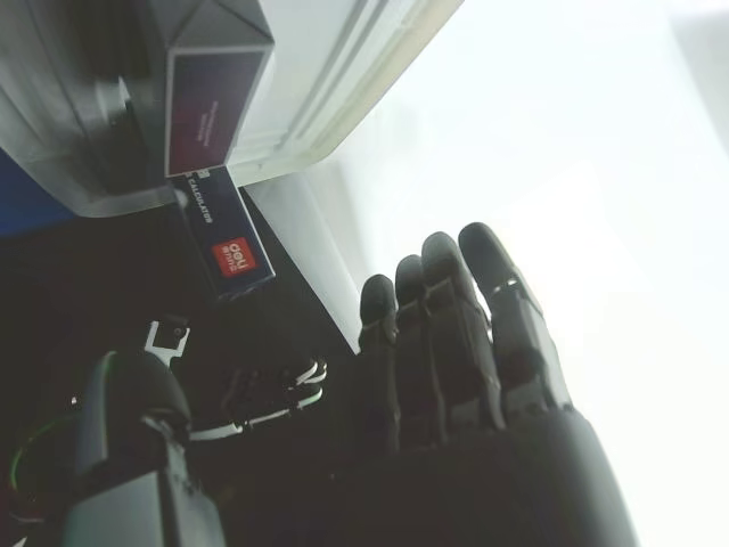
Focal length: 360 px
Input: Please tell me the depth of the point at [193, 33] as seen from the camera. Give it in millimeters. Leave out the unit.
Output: 118
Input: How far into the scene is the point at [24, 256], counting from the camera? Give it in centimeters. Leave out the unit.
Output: 35.0
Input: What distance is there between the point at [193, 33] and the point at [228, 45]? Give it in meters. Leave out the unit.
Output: 0.011
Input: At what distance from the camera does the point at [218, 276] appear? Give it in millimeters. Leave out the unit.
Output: 234
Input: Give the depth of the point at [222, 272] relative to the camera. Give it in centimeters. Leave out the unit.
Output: 23.5
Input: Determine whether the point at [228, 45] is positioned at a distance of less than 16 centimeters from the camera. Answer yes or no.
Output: yes
